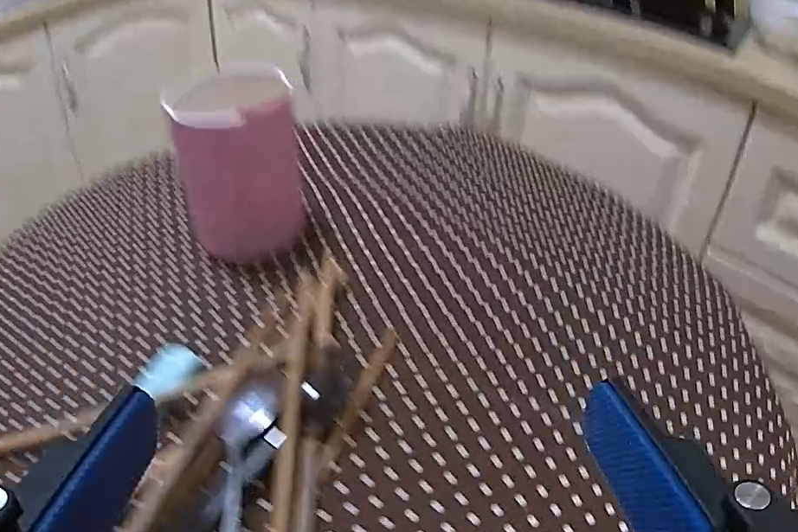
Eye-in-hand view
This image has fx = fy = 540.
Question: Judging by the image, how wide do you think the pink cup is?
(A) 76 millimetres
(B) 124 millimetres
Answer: A

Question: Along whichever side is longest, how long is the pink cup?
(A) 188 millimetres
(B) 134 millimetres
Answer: B

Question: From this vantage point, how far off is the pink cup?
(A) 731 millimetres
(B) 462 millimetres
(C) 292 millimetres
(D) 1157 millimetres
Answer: C

